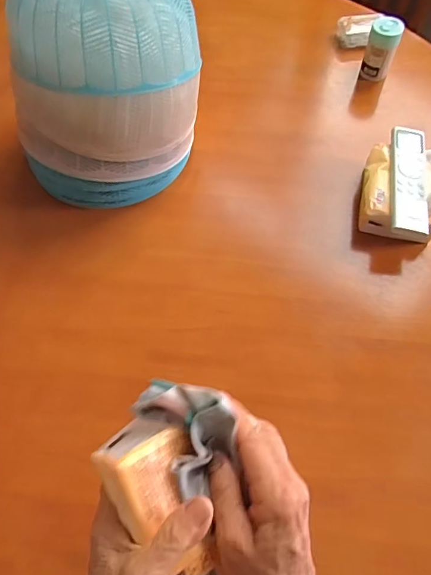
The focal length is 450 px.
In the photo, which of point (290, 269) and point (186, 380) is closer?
point (186, 380)

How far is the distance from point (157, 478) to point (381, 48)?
72.1 cm

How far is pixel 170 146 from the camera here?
2.012 ft

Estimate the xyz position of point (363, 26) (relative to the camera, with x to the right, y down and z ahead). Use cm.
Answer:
(25.4, -44.6, 77.6)

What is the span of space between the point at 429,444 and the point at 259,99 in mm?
642

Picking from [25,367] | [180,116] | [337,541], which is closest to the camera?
[337,541]

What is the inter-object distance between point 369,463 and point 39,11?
1.954 ft

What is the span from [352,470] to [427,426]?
96 millimetres

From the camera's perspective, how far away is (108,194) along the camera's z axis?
24.62 inches

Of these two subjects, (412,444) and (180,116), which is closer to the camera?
(412,444)

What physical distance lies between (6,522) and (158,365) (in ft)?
0.742

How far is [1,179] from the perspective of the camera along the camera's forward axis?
0.671m

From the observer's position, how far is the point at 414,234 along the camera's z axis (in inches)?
21.86

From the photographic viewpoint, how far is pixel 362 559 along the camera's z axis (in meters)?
0.448

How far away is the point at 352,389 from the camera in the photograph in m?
0.515

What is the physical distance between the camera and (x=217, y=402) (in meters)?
0.284

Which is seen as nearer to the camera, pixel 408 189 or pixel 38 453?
pixel 38 453

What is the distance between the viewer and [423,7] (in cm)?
122.3

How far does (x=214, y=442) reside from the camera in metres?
0.304

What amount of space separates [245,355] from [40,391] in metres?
0.242

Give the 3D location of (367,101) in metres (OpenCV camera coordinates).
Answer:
(0.260, -0.318, 0.774)

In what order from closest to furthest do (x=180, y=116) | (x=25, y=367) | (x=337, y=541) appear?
(x=337, y=541) → (x=25, y=367) → (x=180, y=116)

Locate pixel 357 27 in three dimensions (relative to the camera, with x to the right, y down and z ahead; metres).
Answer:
(0.246, -0.448, 0.782)
